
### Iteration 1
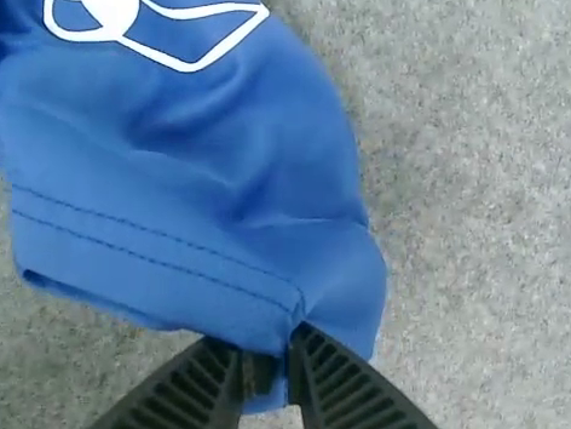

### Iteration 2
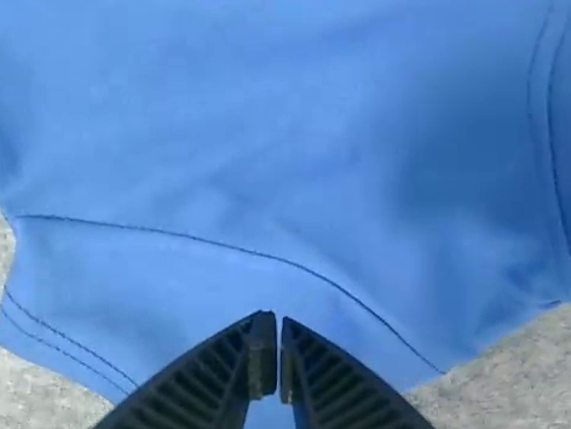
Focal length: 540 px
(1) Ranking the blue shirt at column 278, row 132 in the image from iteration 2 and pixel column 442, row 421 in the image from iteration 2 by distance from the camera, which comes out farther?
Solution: pixel column 442, row 421 in the image from iteration 2

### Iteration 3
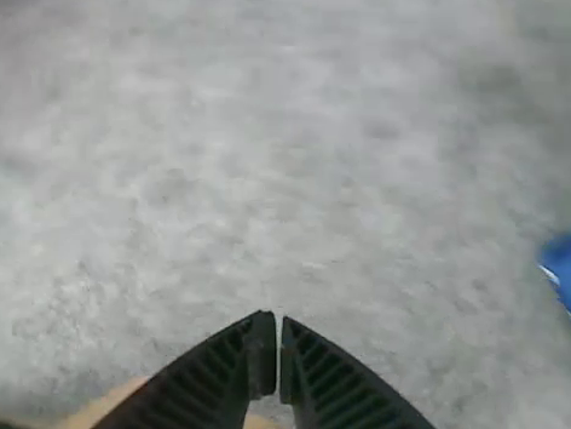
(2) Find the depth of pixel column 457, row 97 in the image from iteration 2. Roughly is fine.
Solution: roughly 15 cm
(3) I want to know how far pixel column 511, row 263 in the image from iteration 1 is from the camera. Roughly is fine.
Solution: roughly 32 cm
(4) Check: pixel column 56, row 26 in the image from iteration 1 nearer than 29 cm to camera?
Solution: yes
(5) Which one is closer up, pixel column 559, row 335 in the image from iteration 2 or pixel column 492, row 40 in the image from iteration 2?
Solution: pixel column 492, row 40 in the image from iteration 2
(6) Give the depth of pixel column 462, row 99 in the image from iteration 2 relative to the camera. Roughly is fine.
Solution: roughly 15 cm
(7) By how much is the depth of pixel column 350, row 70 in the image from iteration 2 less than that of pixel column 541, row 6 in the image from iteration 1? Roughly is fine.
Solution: 17 cm
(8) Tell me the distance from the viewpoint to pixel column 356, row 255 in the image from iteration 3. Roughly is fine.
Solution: roughly 22 cm
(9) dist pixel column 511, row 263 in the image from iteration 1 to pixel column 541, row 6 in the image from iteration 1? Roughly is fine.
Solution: roughly 15 cm
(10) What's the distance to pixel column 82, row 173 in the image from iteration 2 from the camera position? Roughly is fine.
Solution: roughly 17 cm
